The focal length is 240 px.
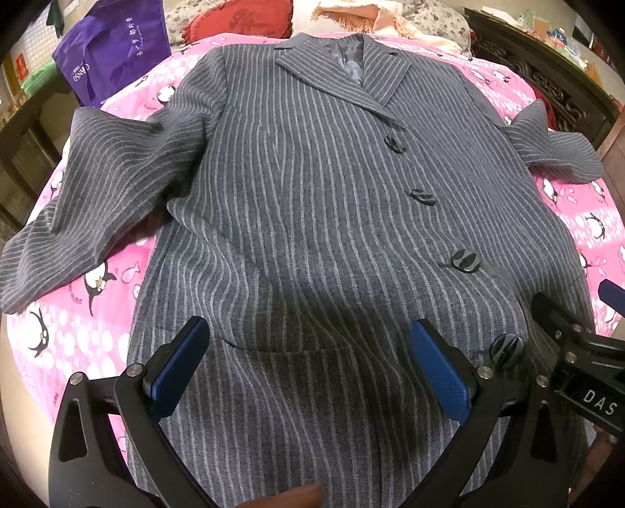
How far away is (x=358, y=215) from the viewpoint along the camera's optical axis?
0.157m

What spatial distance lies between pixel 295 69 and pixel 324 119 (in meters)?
0.105

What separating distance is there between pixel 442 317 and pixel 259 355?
3.67 inches

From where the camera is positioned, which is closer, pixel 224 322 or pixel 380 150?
pixel 224 322

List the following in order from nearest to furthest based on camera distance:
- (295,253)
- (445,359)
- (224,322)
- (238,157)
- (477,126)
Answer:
(445,359) < (224,322) < (295,253) < (238,157) < (477,126)

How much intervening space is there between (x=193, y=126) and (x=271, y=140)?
0.254ft

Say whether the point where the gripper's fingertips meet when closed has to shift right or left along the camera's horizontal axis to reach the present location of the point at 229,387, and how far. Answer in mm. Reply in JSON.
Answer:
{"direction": "left", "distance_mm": 39}

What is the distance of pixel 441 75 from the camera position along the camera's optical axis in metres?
0.236

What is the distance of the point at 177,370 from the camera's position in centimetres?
7.3

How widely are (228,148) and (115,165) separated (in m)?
0.101

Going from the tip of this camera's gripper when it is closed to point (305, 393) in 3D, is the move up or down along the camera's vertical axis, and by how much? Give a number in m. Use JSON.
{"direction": "down", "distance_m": 0.026}

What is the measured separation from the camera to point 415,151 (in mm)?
191

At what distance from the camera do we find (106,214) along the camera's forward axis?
0.137 meters

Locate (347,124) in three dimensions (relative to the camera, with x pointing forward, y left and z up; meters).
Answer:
(0.202, -0.037, 0.124)

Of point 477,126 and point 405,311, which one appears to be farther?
point 477,126

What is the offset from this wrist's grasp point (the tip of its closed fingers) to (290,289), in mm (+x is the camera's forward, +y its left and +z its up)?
(0, 10, 16)

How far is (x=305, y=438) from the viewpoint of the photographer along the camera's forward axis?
0.088 m

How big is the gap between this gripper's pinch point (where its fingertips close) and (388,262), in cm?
5.5

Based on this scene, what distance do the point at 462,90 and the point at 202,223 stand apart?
14.34 inches

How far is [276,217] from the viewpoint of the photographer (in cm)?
15.8

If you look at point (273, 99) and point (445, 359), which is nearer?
point (445, 359)

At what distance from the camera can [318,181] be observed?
0.173 m

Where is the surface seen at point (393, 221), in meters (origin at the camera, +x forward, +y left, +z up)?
(0.152, -0.056, 0.022)

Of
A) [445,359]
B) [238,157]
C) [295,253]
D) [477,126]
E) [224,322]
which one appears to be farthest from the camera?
[477,126]

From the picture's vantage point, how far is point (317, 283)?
13.0cm

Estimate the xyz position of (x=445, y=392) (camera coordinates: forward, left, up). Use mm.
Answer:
(66, -49, -49)

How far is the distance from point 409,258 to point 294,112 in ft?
0.611
